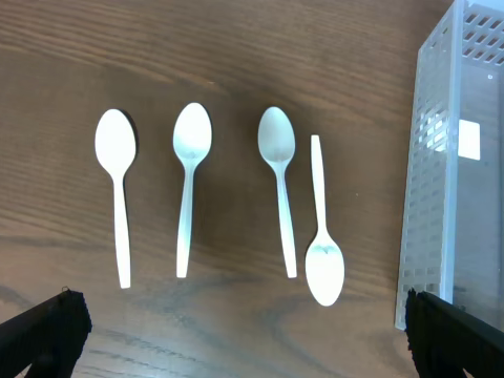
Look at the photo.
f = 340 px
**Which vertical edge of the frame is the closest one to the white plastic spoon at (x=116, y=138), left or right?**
Left

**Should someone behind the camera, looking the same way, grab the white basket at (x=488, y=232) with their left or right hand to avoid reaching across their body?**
Right

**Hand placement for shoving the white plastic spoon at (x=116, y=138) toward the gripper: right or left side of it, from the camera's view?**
Left

